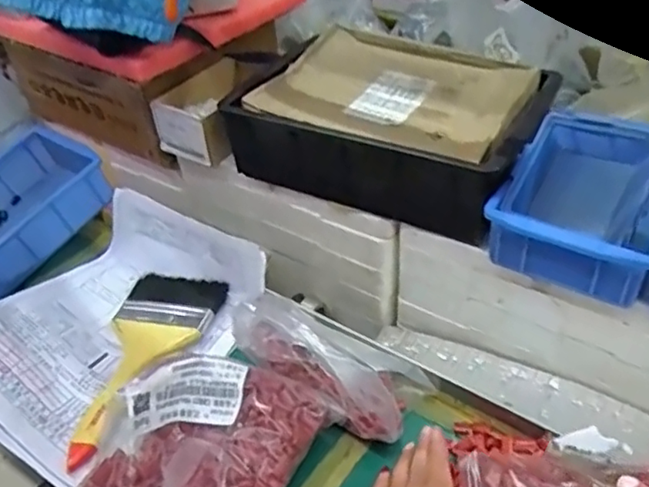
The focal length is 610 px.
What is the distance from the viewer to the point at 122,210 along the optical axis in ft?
2.191

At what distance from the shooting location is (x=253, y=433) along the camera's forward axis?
0.454m

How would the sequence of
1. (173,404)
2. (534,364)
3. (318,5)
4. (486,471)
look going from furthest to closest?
(318,5)
(534,364)
(173,404)
(486,471)

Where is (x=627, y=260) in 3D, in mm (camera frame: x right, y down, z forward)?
(221, 13, 442)

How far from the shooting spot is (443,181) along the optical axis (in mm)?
519

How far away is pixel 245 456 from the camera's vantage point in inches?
17.37

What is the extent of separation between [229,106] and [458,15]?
0.286 meters

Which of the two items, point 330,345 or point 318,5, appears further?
point 318,5

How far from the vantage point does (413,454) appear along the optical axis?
1.489ft

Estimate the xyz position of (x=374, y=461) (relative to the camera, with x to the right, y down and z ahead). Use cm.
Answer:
(3.9, 16.9, 47.3)

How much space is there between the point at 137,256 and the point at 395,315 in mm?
289

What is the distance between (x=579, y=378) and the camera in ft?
1.835

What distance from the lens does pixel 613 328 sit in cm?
50.4

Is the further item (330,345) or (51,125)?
(51,125)

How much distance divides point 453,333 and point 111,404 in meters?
0.334

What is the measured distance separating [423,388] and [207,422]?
0.578 feet

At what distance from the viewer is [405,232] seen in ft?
1.931

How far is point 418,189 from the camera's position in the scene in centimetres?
53.1

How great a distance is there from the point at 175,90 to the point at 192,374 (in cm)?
35.7

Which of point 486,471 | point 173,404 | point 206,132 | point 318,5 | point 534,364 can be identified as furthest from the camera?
point 318,5

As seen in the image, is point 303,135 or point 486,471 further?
point 303,135

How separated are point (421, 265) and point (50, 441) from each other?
1.202 ft

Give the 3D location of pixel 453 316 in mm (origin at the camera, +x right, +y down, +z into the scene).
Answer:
(130, 74, 614)
